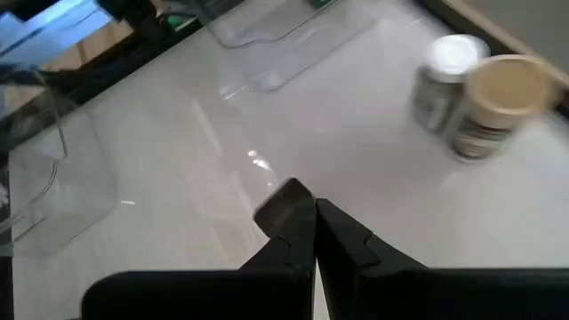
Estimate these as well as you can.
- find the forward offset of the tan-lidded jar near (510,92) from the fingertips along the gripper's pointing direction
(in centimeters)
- 14.2cm
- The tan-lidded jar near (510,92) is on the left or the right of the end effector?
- right
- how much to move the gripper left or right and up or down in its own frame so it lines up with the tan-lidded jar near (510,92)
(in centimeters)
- right: 17.1cm / up: 2.7cm
